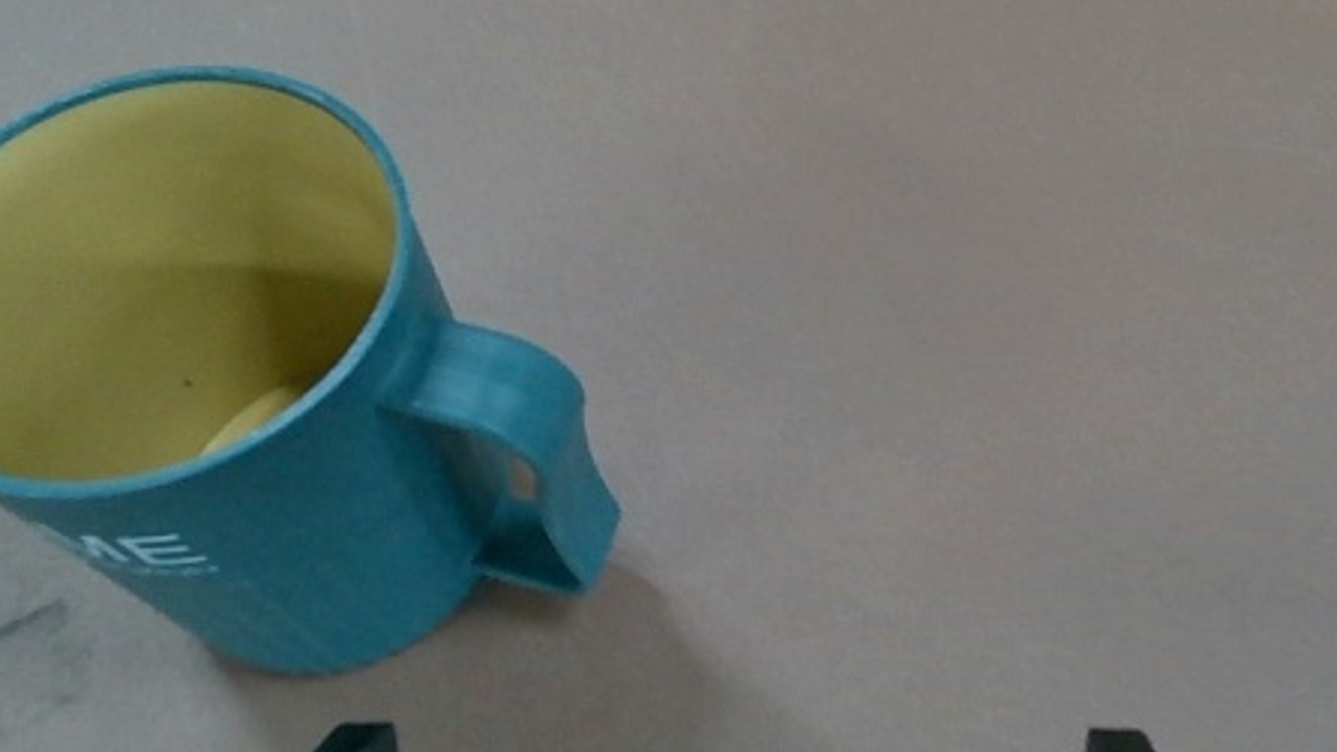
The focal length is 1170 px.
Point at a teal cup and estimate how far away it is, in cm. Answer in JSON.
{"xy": [157, 316], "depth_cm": 23.1}
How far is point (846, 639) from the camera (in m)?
0.25
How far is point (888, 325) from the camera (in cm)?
28.9
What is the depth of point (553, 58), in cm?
33.6
